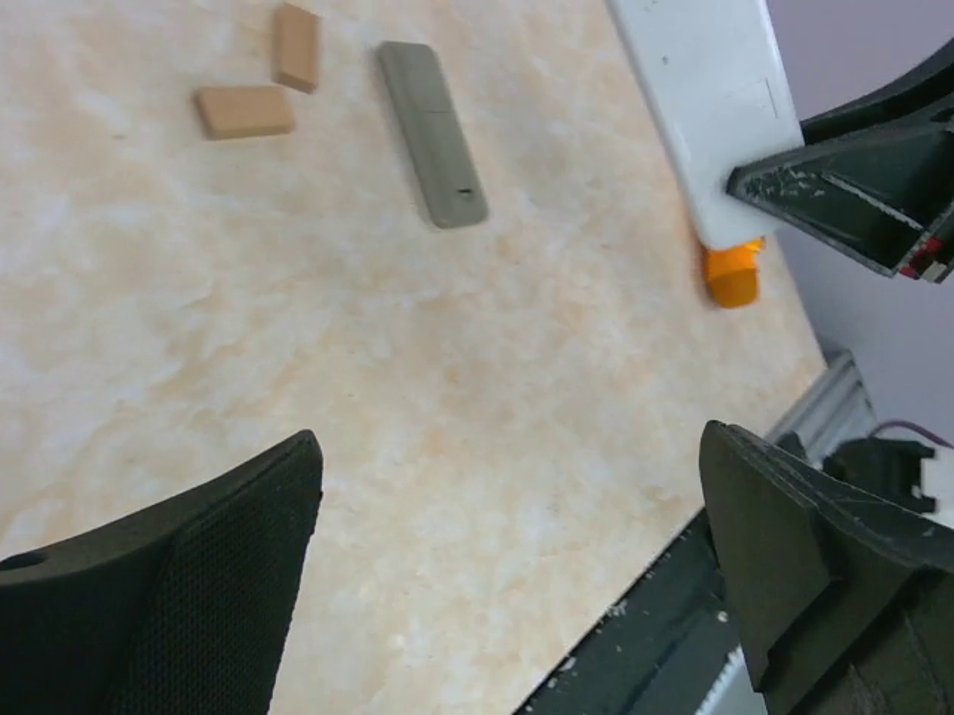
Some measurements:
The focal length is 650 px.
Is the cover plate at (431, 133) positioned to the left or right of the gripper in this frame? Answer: Left
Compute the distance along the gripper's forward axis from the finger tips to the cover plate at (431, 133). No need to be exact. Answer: 0.31 m
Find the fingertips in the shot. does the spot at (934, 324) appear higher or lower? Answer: Higher
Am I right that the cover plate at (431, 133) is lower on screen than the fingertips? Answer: No
